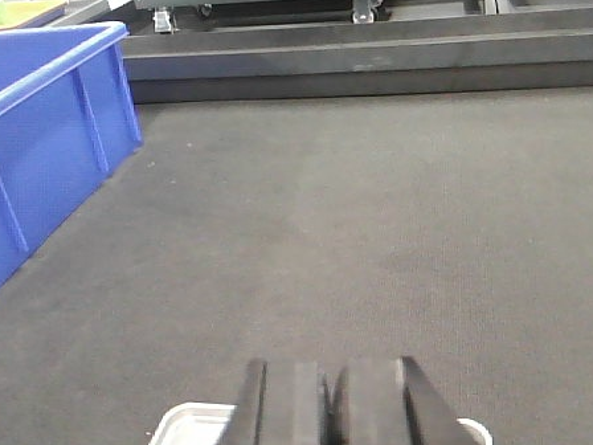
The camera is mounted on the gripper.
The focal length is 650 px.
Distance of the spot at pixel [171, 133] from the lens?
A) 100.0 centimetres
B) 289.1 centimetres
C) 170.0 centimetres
A

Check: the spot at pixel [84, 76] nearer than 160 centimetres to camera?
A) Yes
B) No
A

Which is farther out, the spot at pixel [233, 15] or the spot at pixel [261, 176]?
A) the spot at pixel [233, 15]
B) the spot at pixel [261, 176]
A

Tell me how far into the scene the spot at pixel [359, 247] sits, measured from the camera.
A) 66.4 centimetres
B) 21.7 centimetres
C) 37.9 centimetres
A

